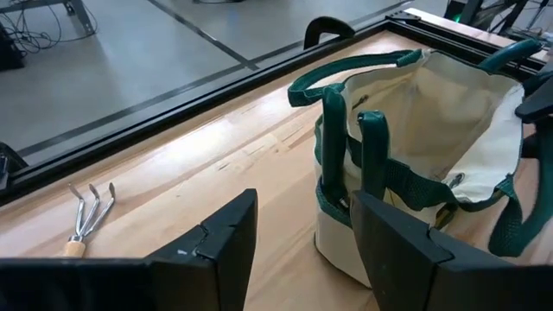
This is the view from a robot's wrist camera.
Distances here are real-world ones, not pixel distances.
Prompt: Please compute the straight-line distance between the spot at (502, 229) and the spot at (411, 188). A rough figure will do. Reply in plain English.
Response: The 3D distance between the spot at (502, 229) and the spot at (411, 188) comes to 0.06 metres.

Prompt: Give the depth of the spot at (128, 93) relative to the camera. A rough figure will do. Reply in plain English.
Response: The range from the camera to the spot at (128, 93) is 1.87 metres.

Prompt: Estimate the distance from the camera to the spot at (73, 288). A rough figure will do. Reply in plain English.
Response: The camera sees the spot at (73, 288) at a depth of 0.04 metres.

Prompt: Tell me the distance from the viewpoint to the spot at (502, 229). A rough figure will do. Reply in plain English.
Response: The camera is separated from the spot at (502, 229) by 0.16 metres.

